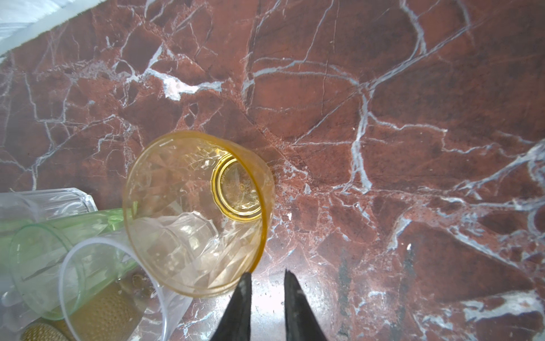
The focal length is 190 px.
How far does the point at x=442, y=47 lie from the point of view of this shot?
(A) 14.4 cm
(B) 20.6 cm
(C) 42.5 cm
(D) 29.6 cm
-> (A) 14.4 cm
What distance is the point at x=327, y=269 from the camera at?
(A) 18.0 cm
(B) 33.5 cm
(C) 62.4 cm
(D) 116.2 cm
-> (A) 18.0 cm
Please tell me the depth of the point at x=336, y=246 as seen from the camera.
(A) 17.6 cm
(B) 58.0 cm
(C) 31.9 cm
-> (A) 17.6 cm
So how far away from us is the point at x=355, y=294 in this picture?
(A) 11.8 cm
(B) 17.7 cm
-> (B) 17.7 cm
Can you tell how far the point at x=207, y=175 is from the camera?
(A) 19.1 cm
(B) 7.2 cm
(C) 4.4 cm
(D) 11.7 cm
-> (A) 19.1 cm
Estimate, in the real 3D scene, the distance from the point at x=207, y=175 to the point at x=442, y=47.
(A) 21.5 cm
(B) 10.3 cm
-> (A) 21.5 cm
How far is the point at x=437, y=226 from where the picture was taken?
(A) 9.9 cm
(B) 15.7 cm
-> (B) 15.7 cm
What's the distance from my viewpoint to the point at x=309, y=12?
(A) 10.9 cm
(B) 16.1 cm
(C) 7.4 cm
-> (B) 16.1 cm
